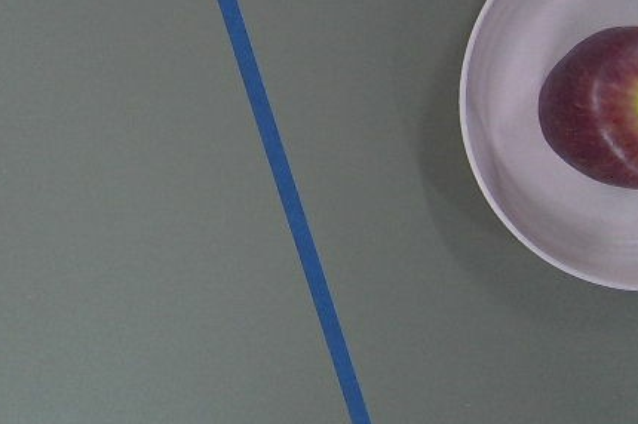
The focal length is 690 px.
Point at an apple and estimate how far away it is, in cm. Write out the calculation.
Position in the image: (634, 106)
Edge pixels: (629, 27), (629, 187)
Apparent size = 187 - 27 = 160 px
Physical size ~ 7.3 cm
Distance from the camera = focal length * physical size / apparent size = 690 * 7.3 / 160 = 31.5 cm
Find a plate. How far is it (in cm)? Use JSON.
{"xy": [506, 76], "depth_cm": 36.5}
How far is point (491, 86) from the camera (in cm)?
36.5
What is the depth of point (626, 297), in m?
0.38
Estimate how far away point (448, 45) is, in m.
0.37
